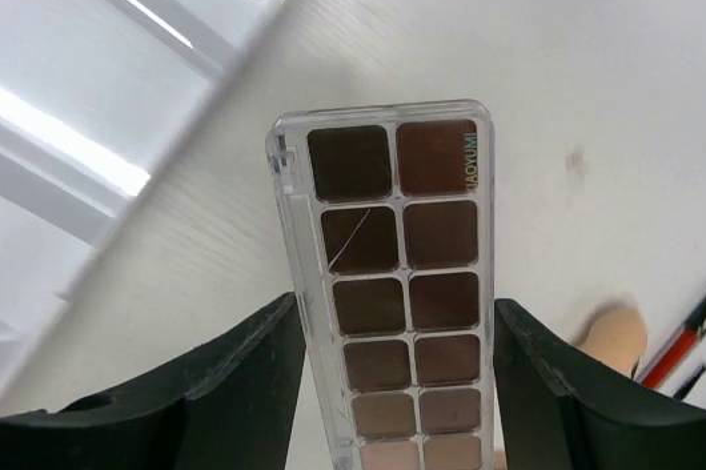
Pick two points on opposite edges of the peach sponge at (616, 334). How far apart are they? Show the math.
True span ≈ 3.2 cm
Edge pixels: (594, 321), (643, 350)
Span in the image = sqrt((643 - 594)^2 + (350 - 321)^2) = 57 px
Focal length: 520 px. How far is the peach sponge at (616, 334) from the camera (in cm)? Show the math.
Depth = focal length * true span / span in the image = 520 * 3.2 / 57 = 29.2 cm
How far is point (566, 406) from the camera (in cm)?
7.6
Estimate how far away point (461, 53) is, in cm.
24.2
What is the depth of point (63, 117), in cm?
20.7
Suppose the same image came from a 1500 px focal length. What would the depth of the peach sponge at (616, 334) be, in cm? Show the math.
Depth = focal length * true span / span in the image = 1500 * 3.2 / 57 = 84.2 cm
